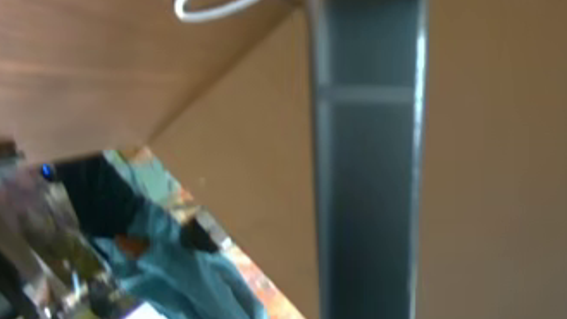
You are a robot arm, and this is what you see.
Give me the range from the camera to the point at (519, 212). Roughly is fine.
Roughly 89 centimeters from the viewpoint.
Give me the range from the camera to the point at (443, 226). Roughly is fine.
Roughly 92 centimeters from the viewpoint.
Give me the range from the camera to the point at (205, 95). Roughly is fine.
Roughly 97 centimeters from the viewpoint.
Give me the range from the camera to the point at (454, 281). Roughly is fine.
Roughly 93 centimeters from the viewpoint.
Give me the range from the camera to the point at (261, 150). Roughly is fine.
Roughly 97 centimeters from the viewpoint.
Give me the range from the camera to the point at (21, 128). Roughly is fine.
Roughly 61 centimeters from the viewpoint.
